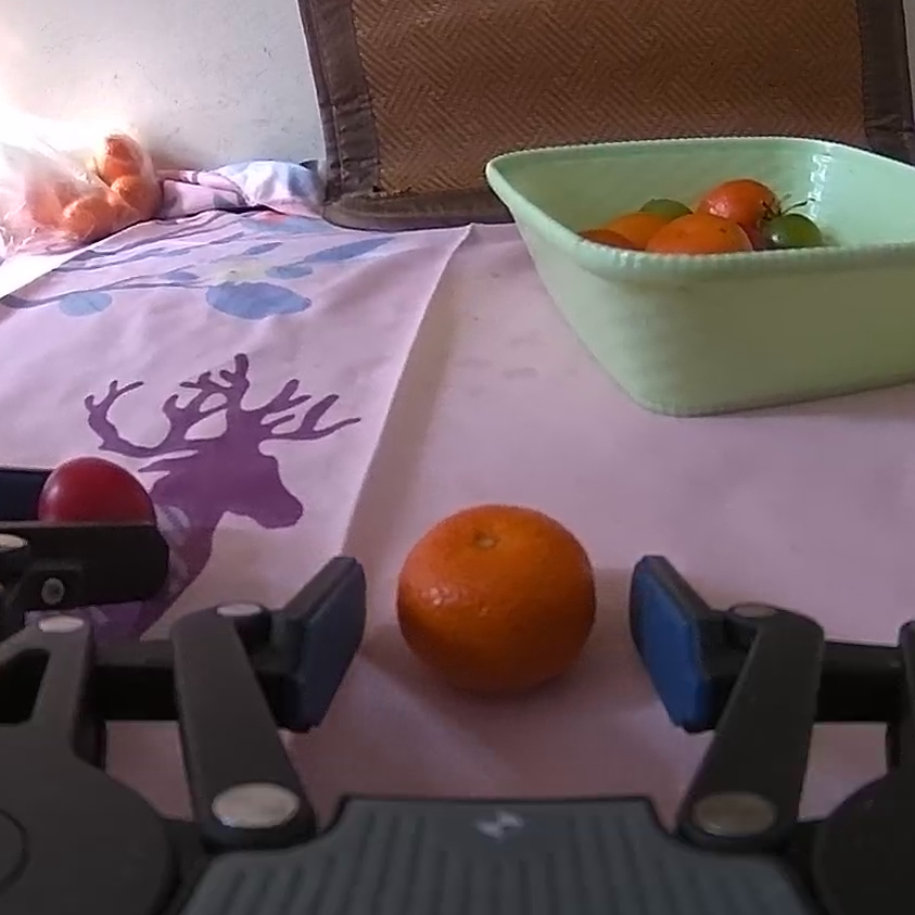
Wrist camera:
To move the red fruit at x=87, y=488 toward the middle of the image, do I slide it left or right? right
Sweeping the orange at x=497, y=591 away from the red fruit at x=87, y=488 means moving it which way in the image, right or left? right
